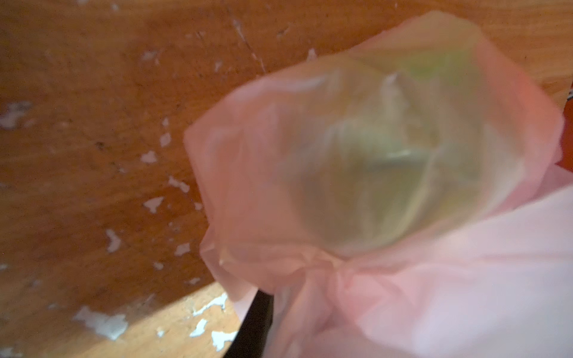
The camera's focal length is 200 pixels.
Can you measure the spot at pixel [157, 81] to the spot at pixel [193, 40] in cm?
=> 1.9cm
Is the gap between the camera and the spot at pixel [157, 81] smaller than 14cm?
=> yes
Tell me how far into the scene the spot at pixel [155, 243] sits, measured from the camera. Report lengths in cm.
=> 8.1cm
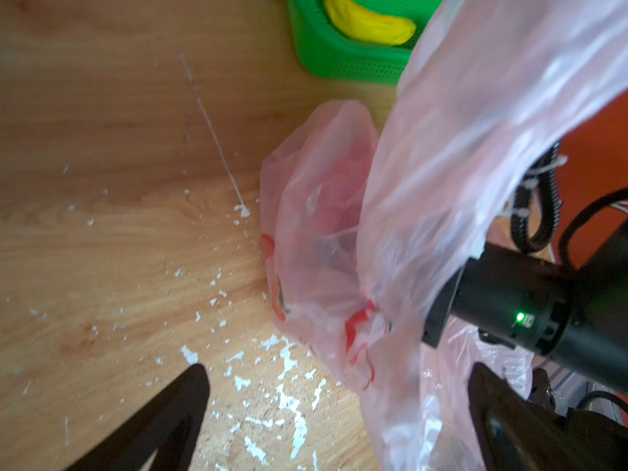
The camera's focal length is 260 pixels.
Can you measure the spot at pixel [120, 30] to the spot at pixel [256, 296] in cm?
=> 28.1cm
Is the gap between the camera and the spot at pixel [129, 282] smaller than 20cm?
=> no
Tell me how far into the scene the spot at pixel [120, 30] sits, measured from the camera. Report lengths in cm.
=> 26.9cm
